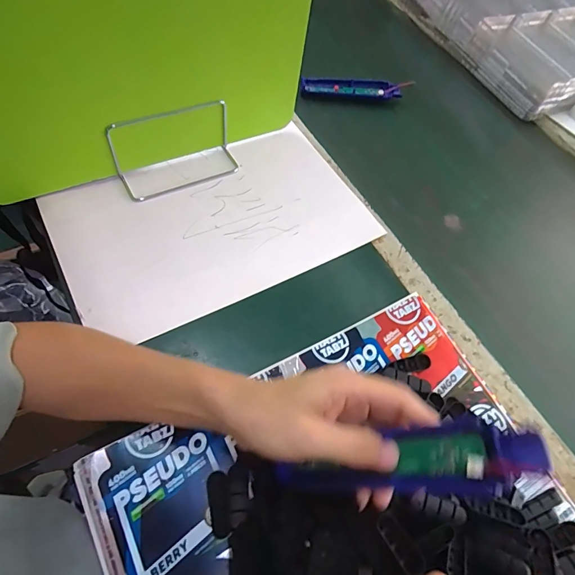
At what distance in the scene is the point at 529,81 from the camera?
2.157 ft

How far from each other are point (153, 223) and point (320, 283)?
0.712ft

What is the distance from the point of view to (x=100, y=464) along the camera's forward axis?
1.047 ft

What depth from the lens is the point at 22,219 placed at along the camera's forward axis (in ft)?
1.643

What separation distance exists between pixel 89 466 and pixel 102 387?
2.83 inches

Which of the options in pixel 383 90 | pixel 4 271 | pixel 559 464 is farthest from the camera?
pixel 4 271

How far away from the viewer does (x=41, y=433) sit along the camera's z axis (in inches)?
28.70

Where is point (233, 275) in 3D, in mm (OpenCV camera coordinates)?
(-63, -13, 445)

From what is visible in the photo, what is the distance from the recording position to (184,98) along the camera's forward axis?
0.484 meters

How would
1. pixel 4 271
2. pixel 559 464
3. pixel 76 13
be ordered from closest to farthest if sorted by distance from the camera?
pixel 76 13, pixel 559 464, pixel 4 271

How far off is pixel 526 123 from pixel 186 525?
812 millimetres

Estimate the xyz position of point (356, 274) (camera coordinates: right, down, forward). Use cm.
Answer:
(8.7, -1.7, 48.3)

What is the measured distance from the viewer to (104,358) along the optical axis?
0.316m

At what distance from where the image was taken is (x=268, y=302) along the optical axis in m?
0.455

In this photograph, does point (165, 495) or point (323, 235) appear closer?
point (165, 495)

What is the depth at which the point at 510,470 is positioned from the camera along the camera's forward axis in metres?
0.211

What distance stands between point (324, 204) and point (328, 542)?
15.19 inches

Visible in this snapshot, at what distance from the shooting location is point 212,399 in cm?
27.2

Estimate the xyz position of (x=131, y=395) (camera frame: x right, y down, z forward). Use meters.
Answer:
(-0.122, 0.084, 0.302)

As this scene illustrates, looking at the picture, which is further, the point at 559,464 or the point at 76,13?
the point at 559,464

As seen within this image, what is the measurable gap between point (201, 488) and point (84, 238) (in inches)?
11.85

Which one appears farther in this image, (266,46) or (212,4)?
(266,46)

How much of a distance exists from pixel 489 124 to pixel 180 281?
64.8cm
